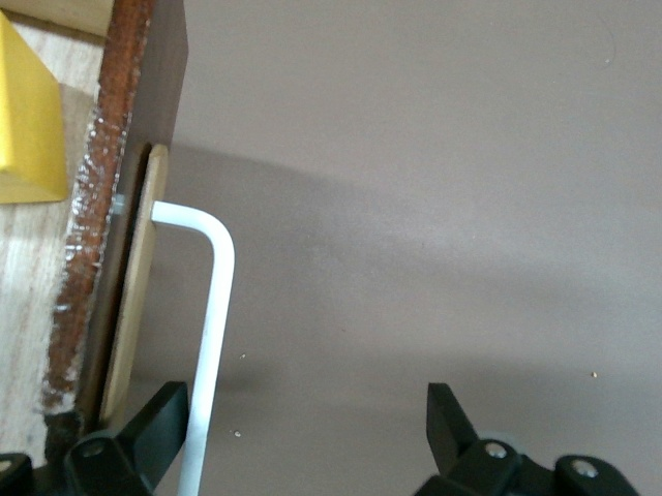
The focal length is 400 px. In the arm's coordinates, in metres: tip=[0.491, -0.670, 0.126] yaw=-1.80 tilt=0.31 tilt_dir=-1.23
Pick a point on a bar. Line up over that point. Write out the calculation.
Bar: pixel (212, 310)
Where the gripper would land: (274, 352)
Gap right in the picture ≈ -0.037 m
Gap up in the picture ≈ 0.041 m
Picture right, in the arm's axes = (cos(yaw), sin(yaw)) = (cos(-1.80), sin(-1.80)) = (-0.227, -0.974)
Picture up, in the arm's axes = (-sin(yaw), cos(yaw)) = (0.974, -0.227)
Move = gap right × picture right + gap up × picture up = -0.037 × (-0.227, -0.974) + 0.041 × (0.974, -0.227) = (0.048, 0.027) m
Goal = tip + move = (0.491, -0.670) + (0.048, 0.027) = (0.539, -0.643) m
Distance to move = √(0.048² + 0.027²) = 0.055 m
Lined up before the move (within 0.02 m)? 0.055 ≥ 0.02, so no
